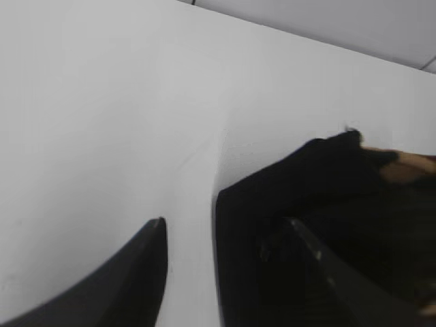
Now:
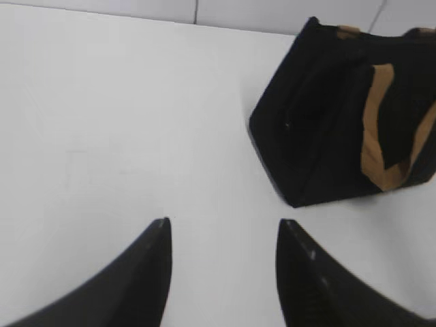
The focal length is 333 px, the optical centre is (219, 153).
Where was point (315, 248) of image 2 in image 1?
on the gripper
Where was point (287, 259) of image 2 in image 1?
on the gripper
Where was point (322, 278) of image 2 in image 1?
on the gripper
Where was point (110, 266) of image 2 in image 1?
on the gripper
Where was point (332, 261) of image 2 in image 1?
on the gripper
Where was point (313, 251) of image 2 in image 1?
on the gripper
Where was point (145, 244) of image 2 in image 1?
on the gripper
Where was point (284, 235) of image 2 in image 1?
on the gripper
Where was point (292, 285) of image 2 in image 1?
on the gripper
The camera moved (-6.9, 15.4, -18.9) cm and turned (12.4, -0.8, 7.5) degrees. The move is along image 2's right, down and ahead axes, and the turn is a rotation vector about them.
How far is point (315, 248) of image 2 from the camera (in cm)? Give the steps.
In image 1: it moves with the camera, so can't triangulate
Estimated depth ≈ 9.6 cm
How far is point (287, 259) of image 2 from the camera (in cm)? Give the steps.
In image 1: it moves with the camera, so can't triangulate
Estimated depth ≈ 10.4 cm
